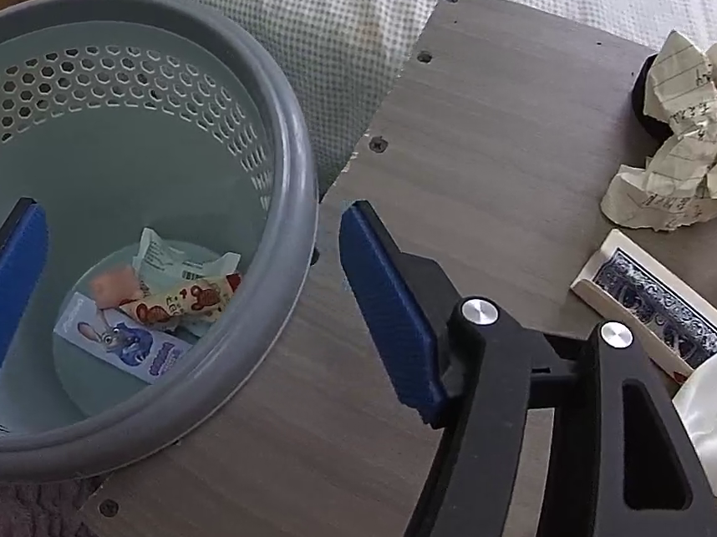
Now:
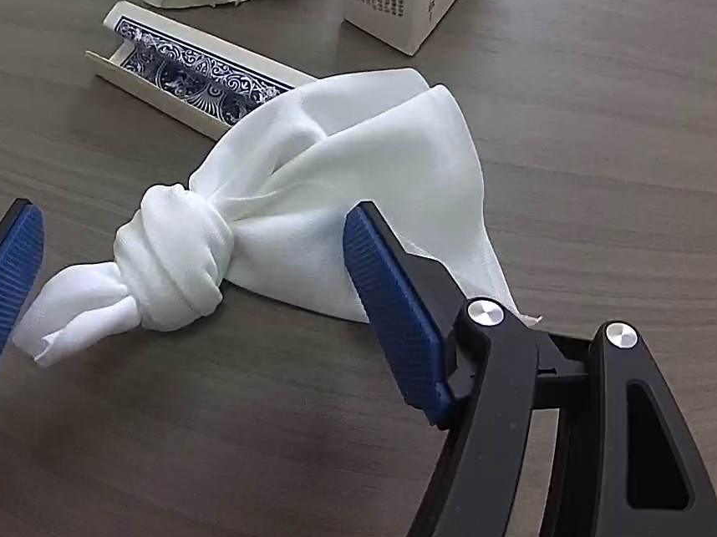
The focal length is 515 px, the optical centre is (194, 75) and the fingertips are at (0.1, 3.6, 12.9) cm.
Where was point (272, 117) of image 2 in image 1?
out of view
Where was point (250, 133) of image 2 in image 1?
[710, 380]
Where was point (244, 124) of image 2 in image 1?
[705, 371]
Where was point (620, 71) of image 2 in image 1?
out of view
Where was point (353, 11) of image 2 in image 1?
out of view
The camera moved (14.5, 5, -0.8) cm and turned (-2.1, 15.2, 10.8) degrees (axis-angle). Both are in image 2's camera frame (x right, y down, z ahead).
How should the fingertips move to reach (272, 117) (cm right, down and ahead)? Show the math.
In image 1: out of view, so can't triangulate
Depth by eye ≈ 12.9 cm
Right of the camera = (x - centre x) * depth / focal length = (272 - 194) * 12.9 / 515 = 2.0 cm
Down from the camera = (y - centre y) * depth / focal length = (117 - 75) * 12.9 / 515 = 1.1 cm
From the fingertips = (right, down, depth) - fingertips = (2.0, 1.1, 12.9) - (0.1, 3.6, 12.9) = (1.9, -2.5, 0.0) cm
Between the fingers? no
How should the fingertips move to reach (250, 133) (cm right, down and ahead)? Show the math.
In image 1: (710, 380)
Lens distortion: too large to triangulate
Depth by eye ≈ 13.0 cm
Right of the camera = (x - centre x) * depth / focal length = (250 - 194) * 13.0 / 515 = 1.4 cm
Down from the camera = (y - centre y) * depth / focal length = (133 - 75) * 13.0 / 515 = 1.5 cm
From the fingertips = (right, down, depth) - fingertips = (1.4, 1.5, 13.0) - (0.1, 3.6, 12.9) = (1.3, -2.1, 0.1) cm
Between the fingers? no
